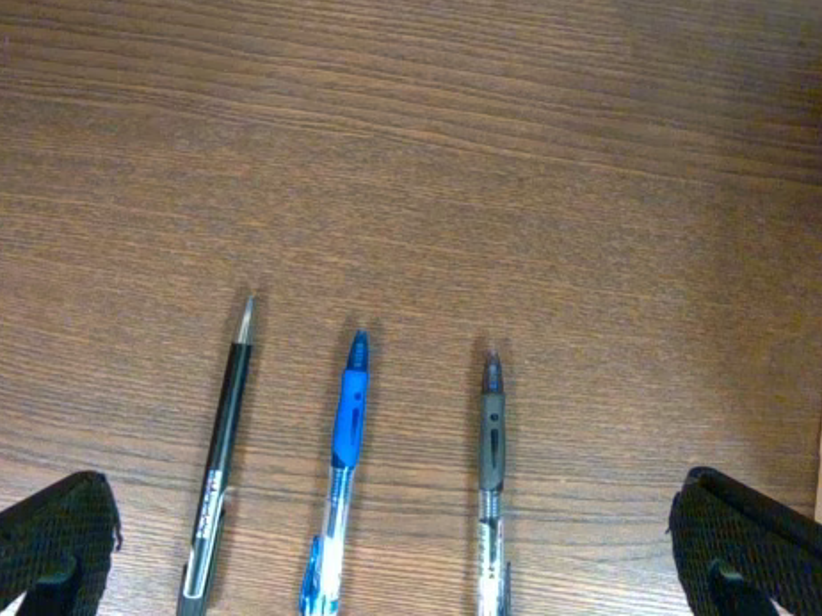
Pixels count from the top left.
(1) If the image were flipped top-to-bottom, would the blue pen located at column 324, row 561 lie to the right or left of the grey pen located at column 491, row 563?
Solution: left
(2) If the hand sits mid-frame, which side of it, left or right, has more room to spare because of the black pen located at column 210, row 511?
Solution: right
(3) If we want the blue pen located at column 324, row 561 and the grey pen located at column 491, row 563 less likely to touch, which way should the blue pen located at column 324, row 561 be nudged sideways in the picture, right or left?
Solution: left
